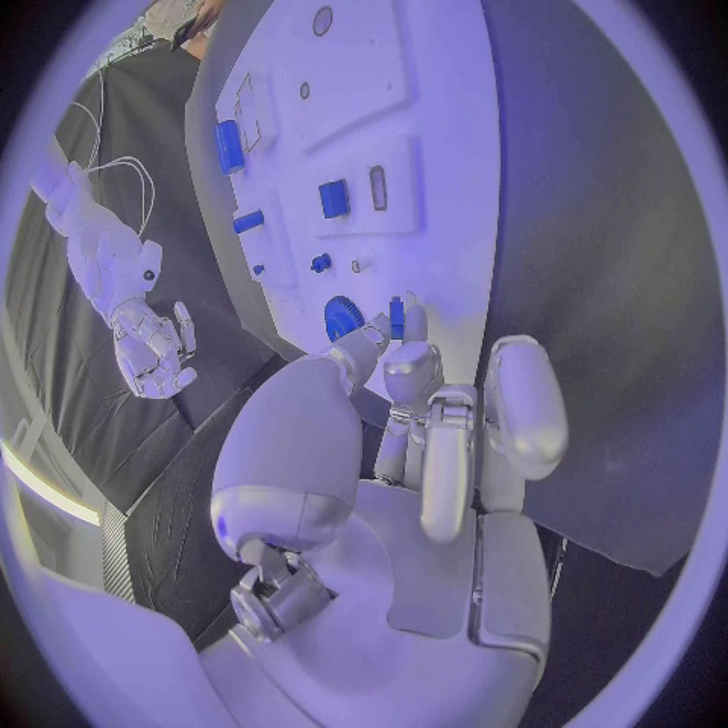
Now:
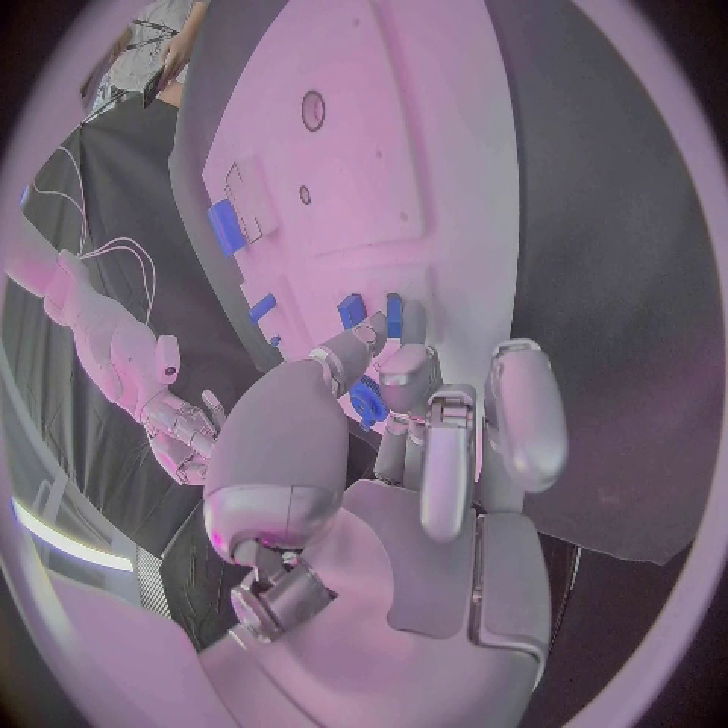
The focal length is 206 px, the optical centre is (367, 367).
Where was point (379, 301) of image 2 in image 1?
[361, 182]
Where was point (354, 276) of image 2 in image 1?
[339, 164]
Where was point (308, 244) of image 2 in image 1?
[301, 140]
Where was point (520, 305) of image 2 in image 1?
[507, 170]
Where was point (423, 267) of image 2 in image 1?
[406, 135]
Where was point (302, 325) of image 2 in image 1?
[286, 244]
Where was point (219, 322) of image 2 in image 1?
[211, 280]
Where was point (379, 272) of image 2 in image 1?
[364, 151]
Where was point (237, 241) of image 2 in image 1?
[236, 159]
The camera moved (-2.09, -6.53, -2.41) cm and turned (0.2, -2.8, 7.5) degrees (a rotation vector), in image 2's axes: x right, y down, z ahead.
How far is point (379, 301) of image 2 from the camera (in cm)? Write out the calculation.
Same point in image 1: (361, 182)
Lens distortion: too large to triangulate
Estimated depth ~ 15.1 cm
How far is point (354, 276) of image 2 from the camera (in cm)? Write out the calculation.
Same point in image 1: (339, 164)
Lens distortion: too large to triangulate
Estimated depth ~ 15.6 cm
